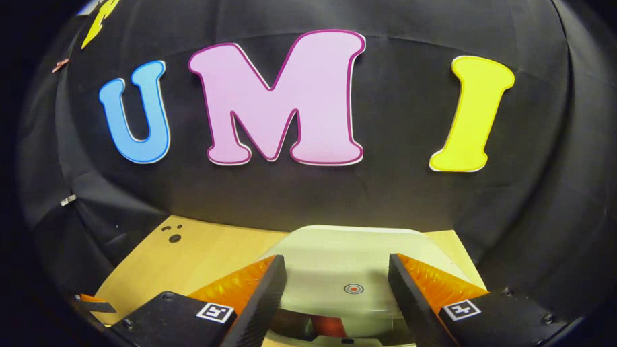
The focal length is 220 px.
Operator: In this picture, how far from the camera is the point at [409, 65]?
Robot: 11.7 in.
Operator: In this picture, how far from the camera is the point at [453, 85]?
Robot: 11.7 in.
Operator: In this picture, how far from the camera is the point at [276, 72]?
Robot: 13.4 in.
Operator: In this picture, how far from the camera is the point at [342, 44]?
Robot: 11.7 in.
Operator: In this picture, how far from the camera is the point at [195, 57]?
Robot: 13.1 in.
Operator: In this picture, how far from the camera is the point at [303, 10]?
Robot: 10.6 in.
